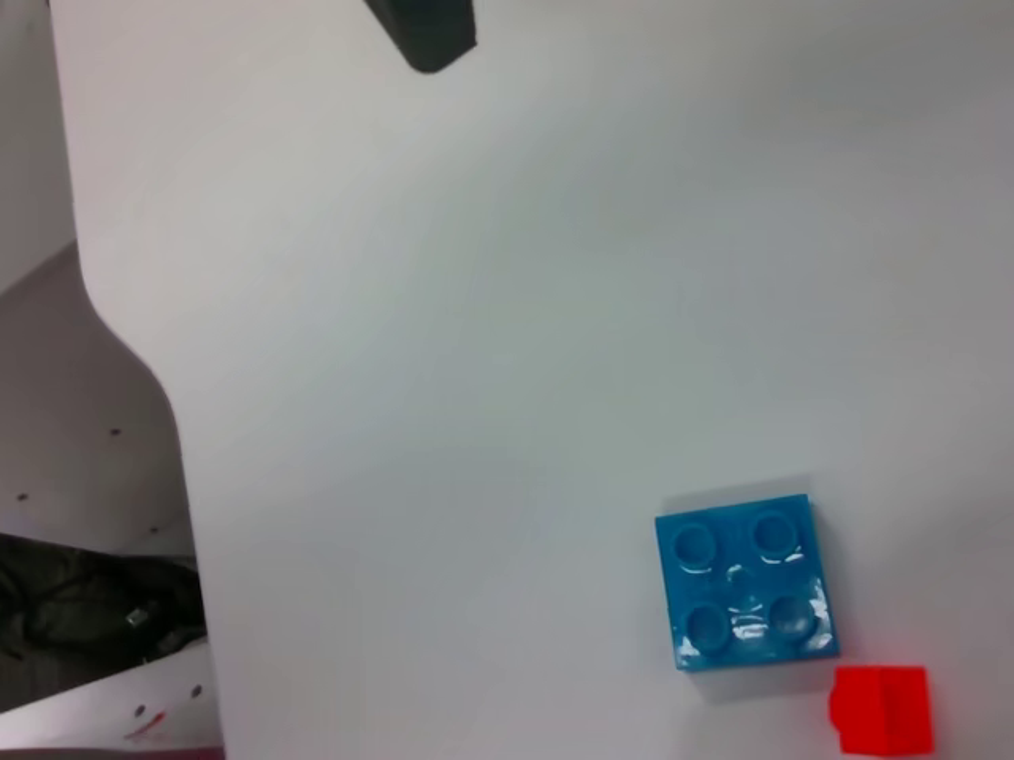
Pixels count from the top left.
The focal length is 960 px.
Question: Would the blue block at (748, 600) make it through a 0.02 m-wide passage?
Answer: No

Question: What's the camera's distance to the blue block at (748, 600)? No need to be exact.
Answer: 7 in or so.

